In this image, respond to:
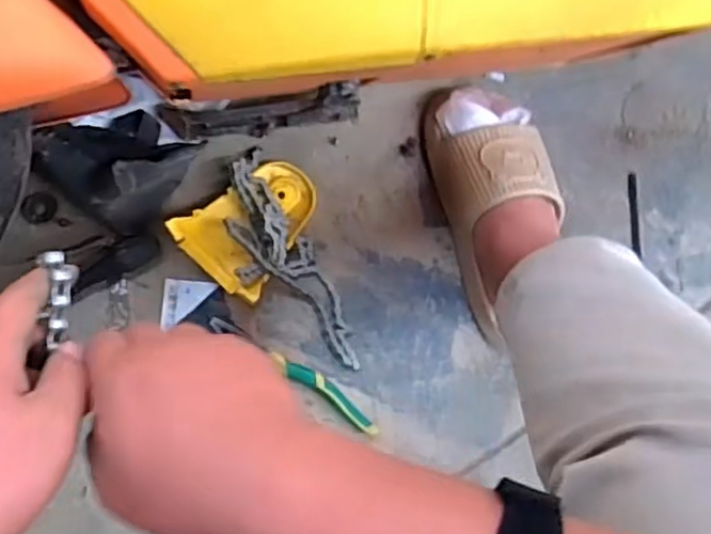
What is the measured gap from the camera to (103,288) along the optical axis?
752 mm

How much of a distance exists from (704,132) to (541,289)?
40.2 cm

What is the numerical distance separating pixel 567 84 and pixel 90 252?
1.826ft

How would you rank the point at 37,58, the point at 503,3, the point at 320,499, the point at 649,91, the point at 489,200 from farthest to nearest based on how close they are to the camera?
the point at 649,91 → the point at 489,200 → the point at 503,3 → the point at 37,58 → the point at 320,499

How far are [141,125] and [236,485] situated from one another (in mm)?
557

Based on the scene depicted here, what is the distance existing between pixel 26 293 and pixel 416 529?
8.26 inches

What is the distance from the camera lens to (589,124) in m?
0.854

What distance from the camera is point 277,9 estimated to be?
55.3cm

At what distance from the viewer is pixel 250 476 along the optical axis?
277 millimetres

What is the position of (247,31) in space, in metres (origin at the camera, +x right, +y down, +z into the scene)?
(-0.085, -0.183, 0.555)

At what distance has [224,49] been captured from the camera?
558 millimetres

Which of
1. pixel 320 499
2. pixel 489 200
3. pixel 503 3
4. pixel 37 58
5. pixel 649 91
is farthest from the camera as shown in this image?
pixel 649 91

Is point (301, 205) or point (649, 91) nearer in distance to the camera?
point (301, 205)

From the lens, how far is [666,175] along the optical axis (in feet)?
2.853

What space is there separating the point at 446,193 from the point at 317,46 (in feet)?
0.907

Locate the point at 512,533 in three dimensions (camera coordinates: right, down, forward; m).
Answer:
(0.054, 0.093, 0.274)

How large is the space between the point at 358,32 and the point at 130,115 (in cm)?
29.6

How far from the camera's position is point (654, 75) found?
2.857 feet

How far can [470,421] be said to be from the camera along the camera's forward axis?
788 millimetres

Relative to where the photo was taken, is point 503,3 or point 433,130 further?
point 433,130

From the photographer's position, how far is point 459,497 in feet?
0.911

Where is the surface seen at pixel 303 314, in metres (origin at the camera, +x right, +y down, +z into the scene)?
(-0.057, 0.050, 0.779)

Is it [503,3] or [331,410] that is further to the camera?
[331,410]
